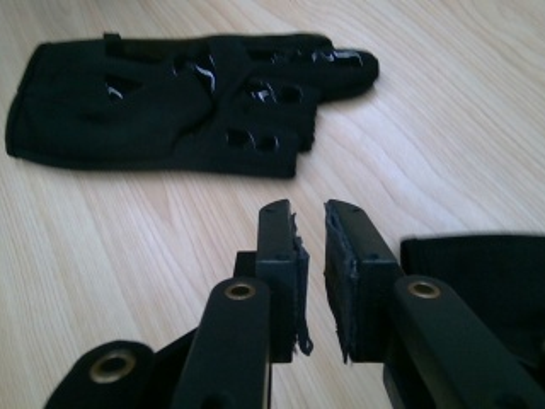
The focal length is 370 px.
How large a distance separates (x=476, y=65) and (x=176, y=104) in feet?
0.573

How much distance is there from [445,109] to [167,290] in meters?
0.180

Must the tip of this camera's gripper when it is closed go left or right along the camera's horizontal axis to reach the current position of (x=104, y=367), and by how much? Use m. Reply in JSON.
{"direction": "left", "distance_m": 0.036}

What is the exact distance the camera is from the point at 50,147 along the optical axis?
217 millimetres

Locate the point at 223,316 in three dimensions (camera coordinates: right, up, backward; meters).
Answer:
(-0.008, -0.019, -0.062)

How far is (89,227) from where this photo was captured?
211 mm

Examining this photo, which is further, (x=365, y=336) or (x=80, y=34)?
(x=80, y=34)

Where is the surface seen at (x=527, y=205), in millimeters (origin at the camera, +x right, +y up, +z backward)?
(127, 0, -181)

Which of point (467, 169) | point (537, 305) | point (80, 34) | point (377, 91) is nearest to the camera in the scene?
point (537, 305)

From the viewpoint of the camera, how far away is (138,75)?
0.224m

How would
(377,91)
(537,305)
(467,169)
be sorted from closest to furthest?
(537,305), (467,169), (377,91)

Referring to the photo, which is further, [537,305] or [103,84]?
[103,84]

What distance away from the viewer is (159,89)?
8.60 inches

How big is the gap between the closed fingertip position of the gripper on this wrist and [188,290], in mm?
103

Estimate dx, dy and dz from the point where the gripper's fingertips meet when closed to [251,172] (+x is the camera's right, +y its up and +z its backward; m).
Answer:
(-0.022, 0.024, -0.091)

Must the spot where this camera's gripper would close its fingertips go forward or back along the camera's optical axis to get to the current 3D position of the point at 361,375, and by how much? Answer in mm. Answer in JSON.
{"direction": "forward", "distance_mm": 55}

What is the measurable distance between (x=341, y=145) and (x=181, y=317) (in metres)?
0.125

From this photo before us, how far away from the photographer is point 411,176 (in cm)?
19.5

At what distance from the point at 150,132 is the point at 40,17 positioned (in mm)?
160

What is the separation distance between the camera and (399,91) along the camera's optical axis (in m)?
0.213

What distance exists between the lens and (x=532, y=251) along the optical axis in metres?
0.169

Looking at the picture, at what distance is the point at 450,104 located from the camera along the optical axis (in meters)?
0.205

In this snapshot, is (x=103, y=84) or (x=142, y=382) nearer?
(x=142, y=382)

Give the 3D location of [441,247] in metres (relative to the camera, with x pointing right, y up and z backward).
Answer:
(0.081, -0.021, -0.175)

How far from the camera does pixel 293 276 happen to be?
75 mm

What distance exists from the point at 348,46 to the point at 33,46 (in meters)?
0.225
